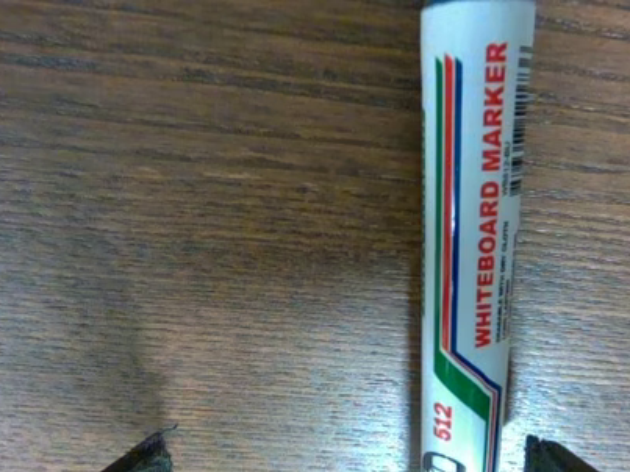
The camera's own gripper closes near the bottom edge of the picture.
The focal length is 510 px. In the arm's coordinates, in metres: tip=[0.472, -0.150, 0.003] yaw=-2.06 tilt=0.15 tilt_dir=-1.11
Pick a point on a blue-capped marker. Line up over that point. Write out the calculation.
Blue-capped marker: at (477, 32)
Going straight down, the gripper lands at: (348, 432)
Gap right in the image ≈ 0.017 m
Gap up in the image ≈ 0.072 m
Image right, in the arm's axes = (cos(yaw), sin(yaw)) = (cos(-2.06), sin(-2.06)) = (-0.470, -0.883)
Image up, in the arm's axes = (-sin(yaw), cos(yaw)) = (0.883, -0.470)
Move = gap right * image right + gap up * image up = 0.017 * (-0.470, -0.883) + 0.072 * (0.883, -0.470) = (0.056, -0.049) m
Goal = tip + move = (0.472, -0.150) + (0.056, -0.049) = (0.528, -0.199) m
Distance to move = sqrt(0.056^2 + (-0.049)^2) = 0.074 m
Lined up already (within 0.02 m)? 0.074 >= 0.02, so no
